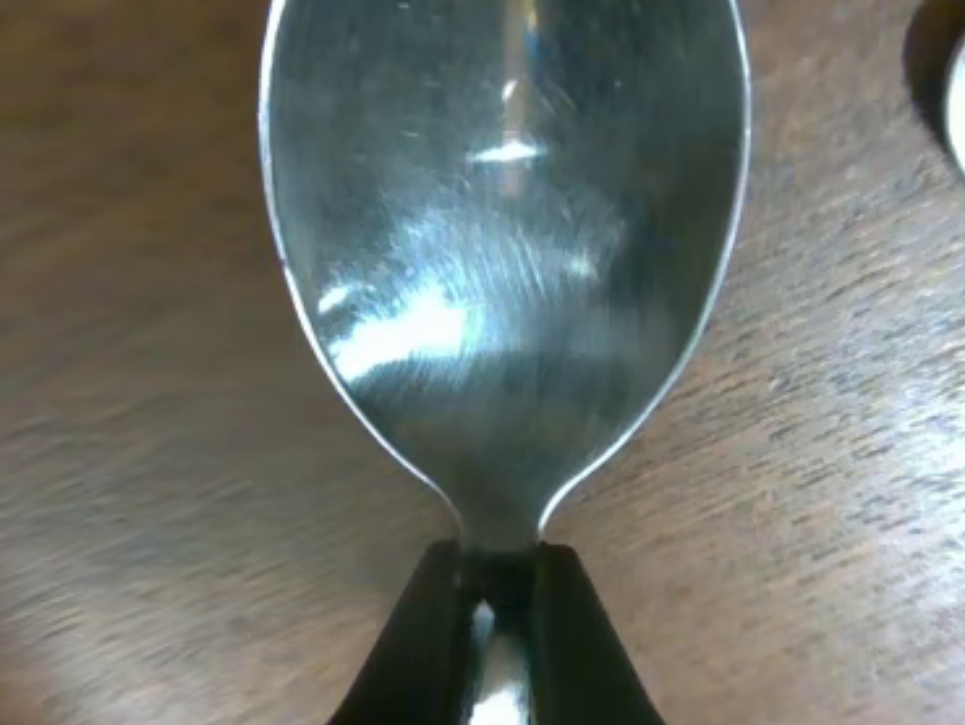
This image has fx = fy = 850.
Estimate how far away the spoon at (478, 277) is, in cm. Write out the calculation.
True size ≈ 4.6 cm
Edge pixels: (288, 277), (720, 277)
Apparent size = 720 − 288 = 432 px
Depth = focal length × true size / apparent size = 850 × 4.6 / 432 = 9.1 cm
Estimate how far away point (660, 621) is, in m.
0.106
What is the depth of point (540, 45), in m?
0.083
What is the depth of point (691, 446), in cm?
9.9
